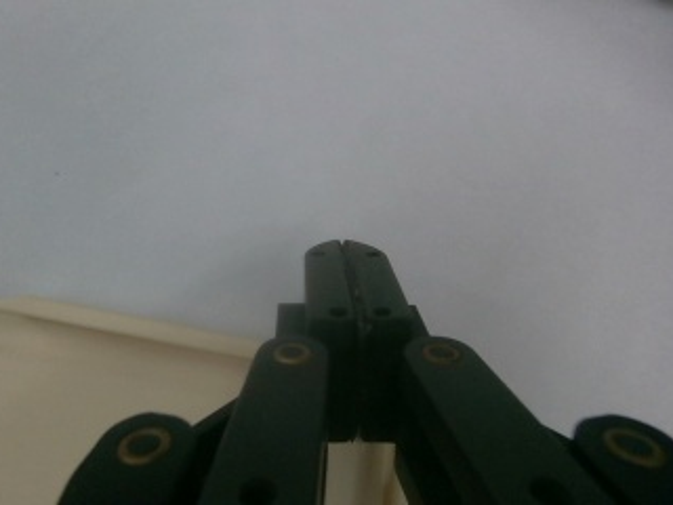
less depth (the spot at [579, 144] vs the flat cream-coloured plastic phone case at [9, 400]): the flat cream-coloured plastic phone case at [9, 400]
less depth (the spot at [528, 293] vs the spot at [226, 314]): the spot at [226, 314]
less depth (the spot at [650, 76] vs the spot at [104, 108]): the spot at [104, 108]
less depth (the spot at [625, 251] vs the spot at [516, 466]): the spot at [516, 466]
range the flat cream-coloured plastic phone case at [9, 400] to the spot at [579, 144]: 18.0 centimeters
